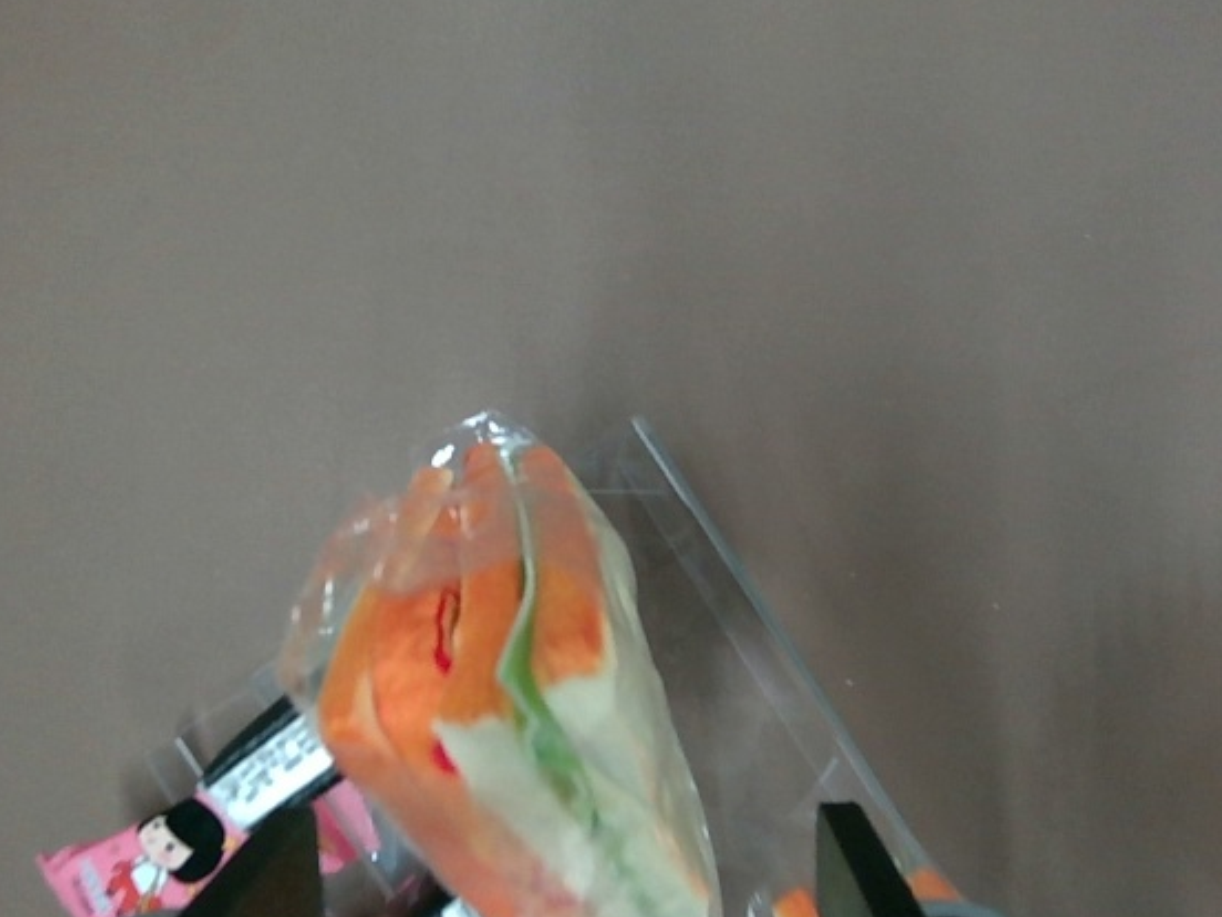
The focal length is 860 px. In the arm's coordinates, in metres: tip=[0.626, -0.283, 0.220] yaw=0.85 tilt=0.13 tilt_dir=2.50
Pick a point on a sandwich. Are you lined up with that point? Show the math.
Sandwich: at (512, 718)
Spot straight below the gripper: (576, 812)
Error right in the image ≈ -0.008 m
Error up in the image ≈ 0.022 m
Image right, in the arm's axes = (cos(yaw), sin(yaw)) = (cos(0.85), sin(0.85)) = (0.660, 0.751)
Image up, in the arm's axes = (-sin(yaw), cos(yaw)) = (-0.751, 0.660)
Move = error right × image right + error up × image up = -0.008 × (0.660, 0.751) + 0.022 × (-0.751, 0.660) = (-0.022, 0.009) m
New position = tip + move = (0.626, -0.283) + (-0.022, 0.009) = (0.604, -0.274) m
Distance to move = √((-0.022)² + 0.009²) = 0.024 m
Lined up (within 0.02 m)? 0.024 ≥ 0.02, so no
